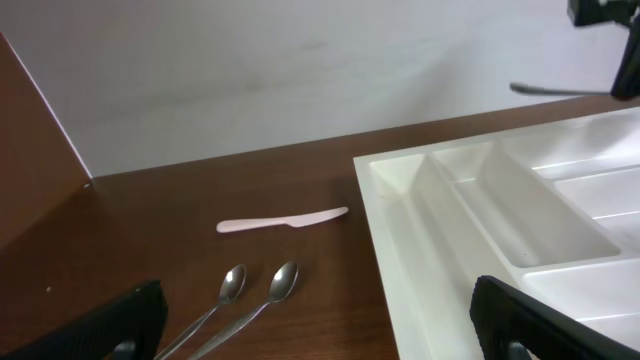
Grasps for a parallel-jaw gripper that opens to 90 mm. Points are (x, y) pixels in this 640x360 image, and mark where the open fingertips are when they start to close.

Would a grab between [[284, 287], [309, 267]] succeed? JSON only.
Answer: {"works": false, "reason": "finger_hits_object"}

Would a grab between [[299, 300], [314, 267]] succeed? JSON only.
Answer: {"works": false, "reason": "misses"}

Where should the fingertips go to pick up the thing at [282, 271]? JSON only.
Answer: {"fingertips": [[264, 275], [308, 291]]}

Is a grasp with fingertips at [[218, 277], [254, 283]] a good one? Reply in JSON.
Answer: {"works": true}

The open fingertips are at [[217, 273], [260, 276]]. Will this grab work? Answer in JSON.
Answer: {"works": true}

